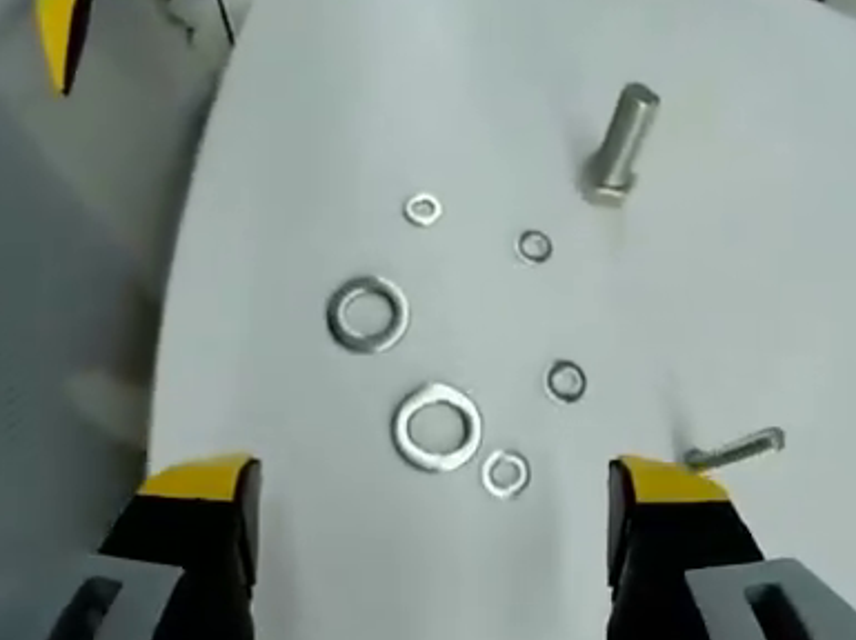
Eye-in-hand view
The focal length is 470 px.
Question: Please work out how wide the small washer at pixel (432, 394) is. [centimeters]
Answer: I'd estimate 3.4 centimeters.

